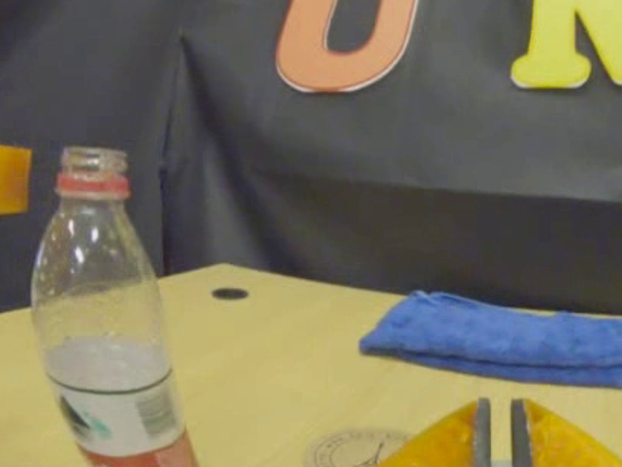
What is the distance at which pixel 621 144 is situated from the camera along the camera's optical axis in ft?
1.726

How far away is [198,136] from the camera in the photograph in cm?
99.5

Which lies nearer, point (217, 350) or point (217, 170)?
point (217, 350)

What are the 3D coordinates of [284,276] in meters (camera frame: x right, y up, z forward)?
(-0.051, -0.087, 0.876)

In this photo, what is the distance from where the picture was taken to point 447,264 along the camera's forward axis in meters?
0.702

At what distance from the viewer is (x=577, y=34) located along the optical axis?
0.554 metres

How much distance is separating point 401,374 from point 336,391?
74 millimetres

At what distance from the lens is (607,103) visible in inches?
20.97

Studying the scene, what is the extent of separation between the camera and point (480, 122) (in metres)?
0.646

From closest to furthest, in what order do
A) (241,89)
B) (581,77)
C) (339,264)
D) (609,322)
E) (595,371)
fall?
(595,371), (609,322), (581,77), (339,264), (241,89)

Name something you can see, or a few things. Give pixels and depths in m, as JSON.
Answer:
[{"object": "folded blue towel", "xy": [532, 341], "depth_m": 0.461}, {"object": "round printed coaster", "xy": [351, 460], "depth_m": 0.308}]

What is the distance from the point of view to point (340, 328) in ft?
1.991

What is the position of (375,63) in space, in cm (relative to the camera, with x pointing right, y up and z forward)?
(9.3, 31.6, 75.9)

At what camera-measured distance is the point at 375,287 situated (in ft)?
2.590

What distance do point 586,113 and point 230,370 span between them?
56.7 centimetres

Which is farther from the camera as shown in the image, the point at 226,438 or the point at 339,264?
the point at 339,264

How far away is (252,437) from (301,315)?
321 millimetres

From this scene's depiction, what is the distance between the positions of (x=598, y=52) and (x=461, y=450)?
2.133 ft
